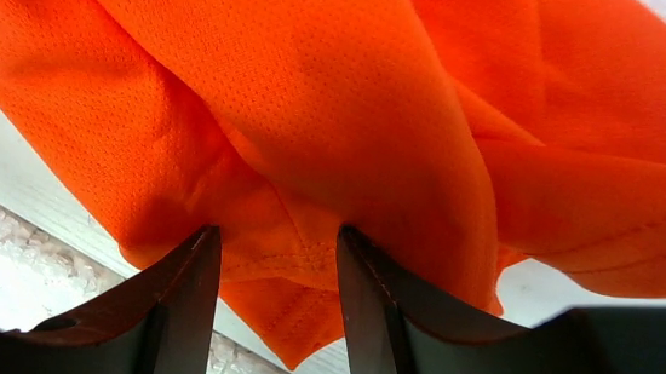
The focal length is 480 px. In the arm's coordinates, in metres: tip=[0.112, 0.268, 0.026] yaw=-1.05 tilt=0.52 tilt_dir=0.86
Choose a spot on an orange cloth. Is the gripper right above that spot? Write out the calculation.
Orange cloth: at (276, 63)
Where the gripper would land: (279, 231)
Gap right in the image ≈ 0.005 m
Gap up in the image ≈ 0.057 m
Image right, in the arm's axes = (cos(yaw), sin(yaw)) = (cos(-1.05), sin(-1.05)) = (0.498, -0.867)
Image up, in the arm's axes = (-sin(yaw), cos(yaw)) = (0.867, 0.498)
Move = gap right × image right + gap up × image up = 0.005 × (0.498, -0.867) + 0.057 × (0.867, 0.498) = (0.052, 0.024) m
Goal = tip + move = (0.112, 0.268) + (0.052, 0.024) = (0.164, 0.292) m
Length of the move = √(0.052² + 0.024²) = 0.057 m
Lined up (within 0.02 m)? 0.057 ≥ 0.02, so no
